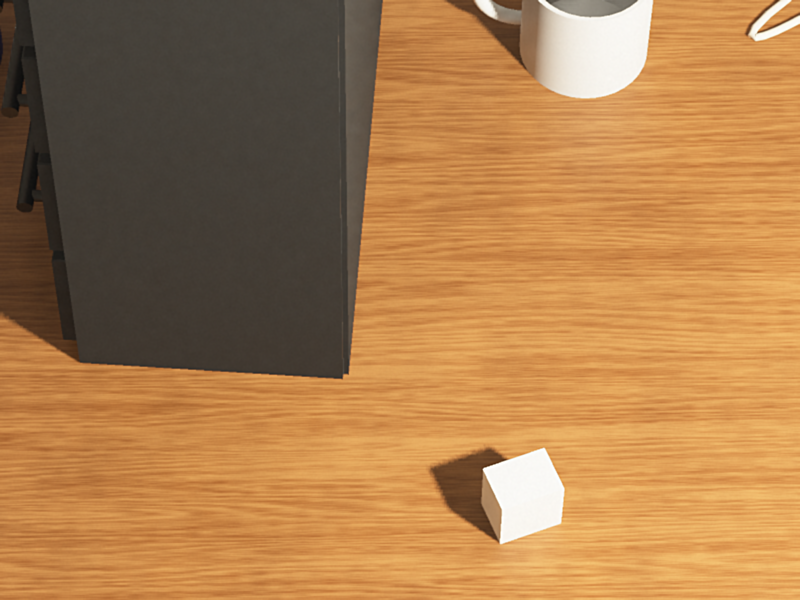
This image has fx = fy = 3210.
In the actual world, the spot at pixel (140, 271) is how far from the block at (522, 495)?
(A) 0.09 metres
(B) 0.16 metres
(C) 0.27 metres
C

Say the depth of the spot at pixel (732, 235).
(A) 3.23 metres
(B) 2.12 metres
B

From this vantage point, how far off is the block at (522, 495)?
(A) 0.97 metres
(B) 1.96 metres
B

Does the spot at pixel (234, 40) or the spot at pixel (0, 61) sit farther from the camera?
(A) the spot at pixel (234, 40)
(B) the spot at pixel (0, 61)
B

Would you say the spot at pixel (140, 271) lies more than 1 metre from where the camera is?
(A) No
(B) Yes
B

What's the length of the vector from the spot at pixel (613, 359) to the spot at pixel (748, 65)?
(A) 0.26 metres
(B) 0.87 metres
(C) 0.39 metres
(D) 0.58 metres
A

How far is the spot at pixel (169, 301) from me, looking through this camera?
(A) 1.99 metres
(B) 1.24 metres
A

